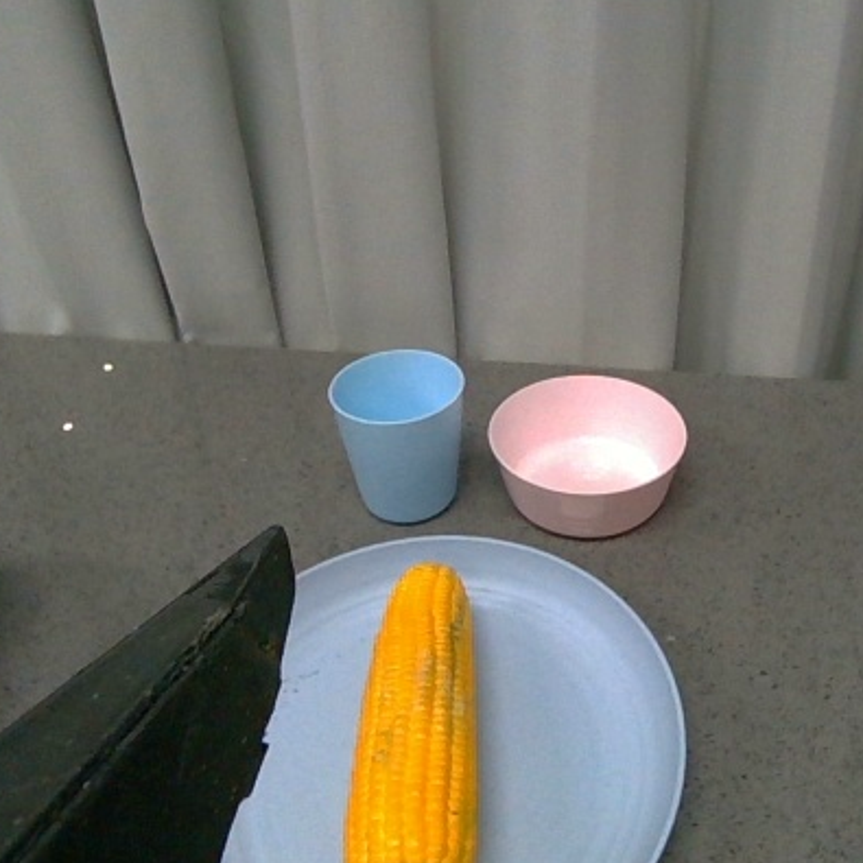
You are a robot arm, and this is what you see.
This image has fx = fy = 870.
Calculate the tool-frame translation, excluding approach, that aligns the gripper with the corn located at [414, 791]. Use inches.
It's 2.4 inches to the left and 8.6 inches down in the gripper's frame.
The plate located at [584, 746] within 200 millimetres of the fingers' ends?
no
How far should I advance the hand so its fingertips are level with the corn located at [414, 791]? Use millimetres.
Around 112 millimetres forward.
